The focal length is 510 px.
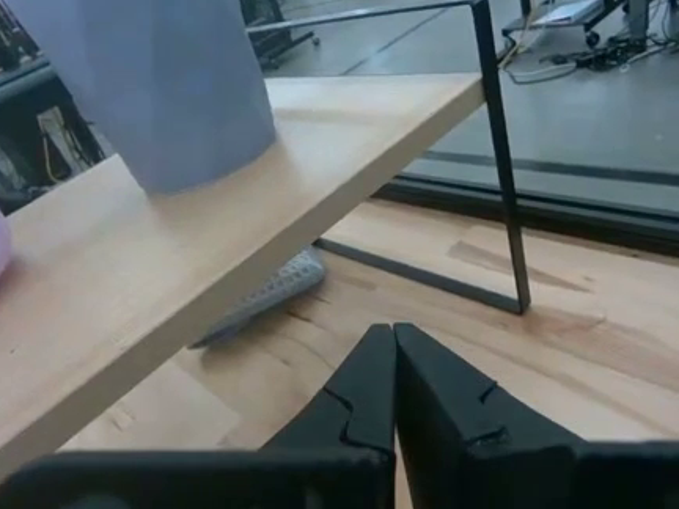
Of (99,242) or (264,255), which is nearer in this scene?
(264,255)

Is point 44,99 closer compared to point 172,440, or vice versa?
point 172,440

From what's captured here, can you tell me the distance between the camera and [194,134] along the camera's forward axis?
0.215m

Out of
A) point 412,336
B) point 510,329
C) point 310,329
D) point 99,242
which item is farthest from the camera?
point 310,329

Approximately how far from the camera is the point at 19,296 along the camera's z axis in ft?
0.638

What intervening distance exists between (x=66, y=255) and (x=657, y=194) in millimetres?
1724

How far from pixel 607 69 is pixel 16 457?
9.074 feet

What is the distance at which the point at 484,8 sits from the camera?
0.217 m

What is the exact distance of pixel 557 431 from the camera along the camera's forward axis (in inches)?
2.46

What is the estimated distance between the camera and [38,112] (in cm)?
111.3

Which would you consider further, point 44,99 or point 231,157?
point 44,99

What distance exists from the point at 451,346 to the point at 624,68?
100.24 inches

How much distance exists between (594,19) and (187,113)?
10.779 ft

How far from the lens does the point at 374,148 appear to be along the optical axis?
0.670 feet

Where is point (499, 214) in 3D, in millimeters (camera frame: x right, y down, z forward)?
(121, -30, 387)

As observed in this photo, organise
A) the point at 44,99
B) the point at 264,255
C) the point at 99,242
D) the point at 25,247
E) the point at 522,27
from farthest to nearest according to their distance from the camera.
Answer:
the point at 522,27, the point at 44,99, the point at 25,247, the point at 99,242, the point at 264,255

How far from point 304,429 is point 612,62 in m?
2.877

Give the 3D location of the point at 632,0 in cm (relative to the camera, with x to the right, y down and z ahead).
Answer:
(139.2, -120.5, 238.9)

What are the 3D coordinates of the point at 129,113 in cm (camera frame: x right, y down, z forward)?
(-8.5, -5.7, 20.6)

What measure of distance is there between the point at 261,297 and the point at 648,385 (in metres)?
0.245

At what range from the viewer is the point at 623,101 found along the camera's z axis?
2.087 m

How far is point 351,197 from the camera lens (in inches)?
7.55

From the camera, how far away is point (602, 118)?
79.64 inches
